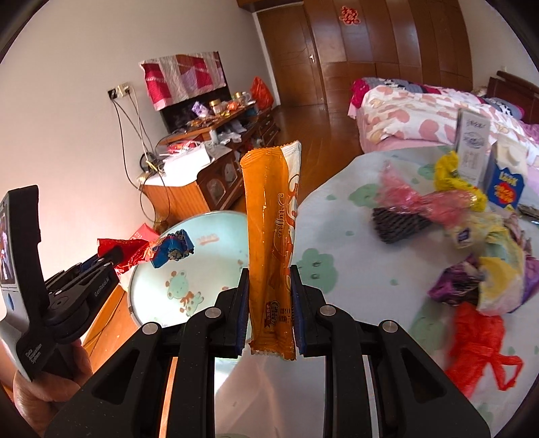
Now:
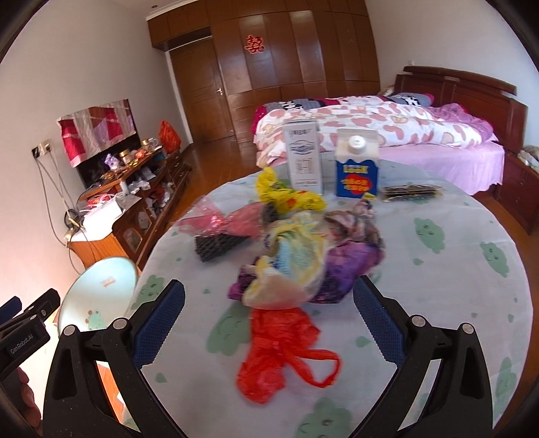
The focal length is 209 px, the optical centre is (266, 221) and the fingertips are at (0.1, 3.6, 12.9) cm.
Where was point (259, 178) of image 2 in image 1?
[442, 160]
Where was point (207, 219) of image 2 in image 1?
[400, 193]
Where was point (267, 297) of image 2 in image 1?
[499, 303]
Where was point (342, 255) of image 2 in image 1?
[532, 269]
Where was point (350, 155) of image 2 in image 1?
[508, 164]
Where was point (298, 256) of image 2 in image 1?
[510, 263]
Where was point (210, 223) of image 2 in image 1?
[405, 199]
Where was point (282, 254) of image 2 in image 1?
[505, 258]
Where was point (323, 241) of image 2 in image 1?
[521, 251]
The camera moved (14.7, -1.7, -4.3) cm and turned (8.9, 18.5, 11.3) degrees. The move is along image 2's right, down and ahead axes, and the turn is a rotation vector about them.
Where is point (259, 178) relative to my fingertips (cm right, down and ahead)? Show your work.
Same point in image 1: (442, 160)
Lens distortion: too large to triangulate
Depth ≈ 30.5 cm
Right of the camera = (x − centre x) × depth ÷ focal length = (259 − 266) × 30.5 ÷ 209 = -1.0 cm
Down from the camera = (y − centre y) × depth ÷ focal length = (178 − 221) × 30.5 ÷ 209 = -6.3 cm
From the fingertips = (right, down, depth) − fingertips = (-1.0, -6.3, 30.5) − (0.1, 3.6, 12.9) = (-1.1, -9.9, 17.6) cm
Is that point where the fingertips would close? no
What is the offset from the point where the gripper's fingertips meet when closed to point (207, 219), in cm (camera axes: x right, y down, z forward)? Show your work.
Same point in image 1: (400, 193)
Lens distortion: too large to triangulate
Depth ≈ 26.1 cm
Right of the camera ≈ -7.6 cm
Down from the camera ≈ -0.2 cm
From the fingertips = (right, down, depth) − fingertips = (-7.6, -0.2, 26.1) − (0.1, 3.6, 12.9) = (-7.7, -3.8, 13.2) cm
Is that point where the fingertips would close? no
